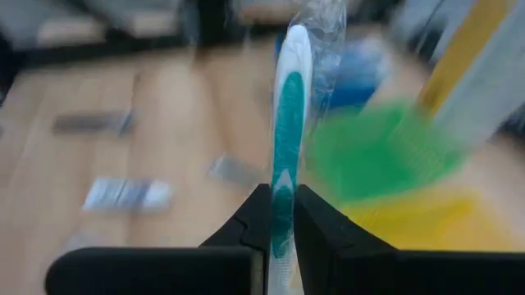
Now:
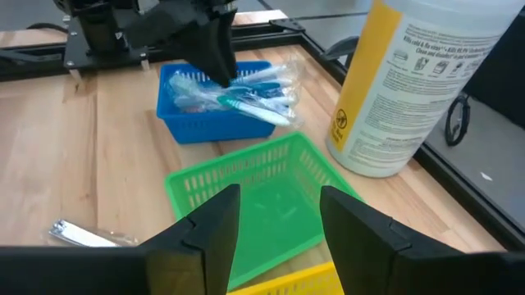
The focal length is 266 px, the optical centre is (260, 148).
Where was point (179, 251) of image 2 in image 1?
on the gripper
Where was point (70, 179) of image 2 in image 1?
[211, 135]
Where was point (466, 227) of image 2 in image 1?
out of view
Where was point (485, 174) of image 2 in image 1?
out of view
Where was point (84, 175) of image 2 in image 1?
[220, 133]
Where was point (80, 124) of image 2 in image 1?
[207, 94]
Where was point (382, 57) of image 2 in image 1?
[489, 42]
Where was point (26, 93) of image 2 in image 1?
[160, 69]
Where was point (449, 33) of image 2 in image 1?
out of view
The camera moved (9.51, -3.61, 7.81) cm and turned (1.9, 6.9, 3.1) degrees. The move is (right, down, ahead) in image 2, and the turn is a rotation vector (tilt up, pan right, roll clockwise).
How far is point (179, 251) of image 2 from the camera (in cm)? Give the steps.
Match in image 1: it moves with the camera, so can't triangulate
Estimated depth ≈ 5.6 cm
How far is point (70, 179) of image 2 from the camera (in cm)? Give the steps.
Match in image 1: (211, 135)
Lens distortion: small
With the camera's turn undone = (211, 135) rotated by (-1.9, -6.9, -3.1) degrees = (177, 147)
Disparity in x = 177 − 70 = 107 px
Pixels from centre = 177 − 260 = -83 px
Depth = (focal length × move right − pixels from centre × move ahead) ÷ disparity = (266 × 9.51 − (-83) × 7.81) ÷ 107 = (2529.66 − (-648.23)) ÷ 107 = 3177.89 ÷ 107 = 29.7 cm
